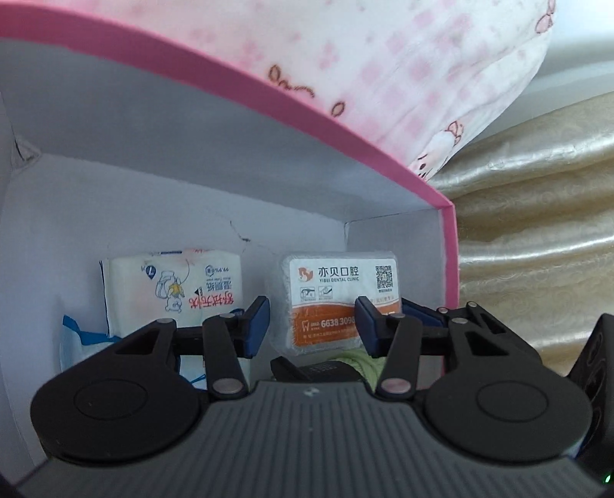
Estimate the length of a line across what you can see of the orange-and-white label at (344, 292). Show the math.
Physical size ~ 4.3 cm
Opposite edges: (343, 258), (347, 338)
Apparent size = sqrt((347 - 343)**2 + (338 - 258)**2) = 80 px
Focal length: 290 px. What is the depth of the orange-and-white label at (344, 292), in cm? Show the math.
Depth = focal length * physical size / apparent size = 290 * 4.3 / 80 = 15.6 cm
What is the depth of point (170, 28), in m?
0.09
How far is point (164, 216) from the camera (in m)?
0.16
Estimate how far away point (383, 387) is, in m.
0.06
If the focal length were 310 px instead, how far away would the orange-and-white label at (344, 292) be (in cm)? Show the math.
Depth = focal length * physical size / apparent size = 310 * 4.3 / 80 = 16.7 cm
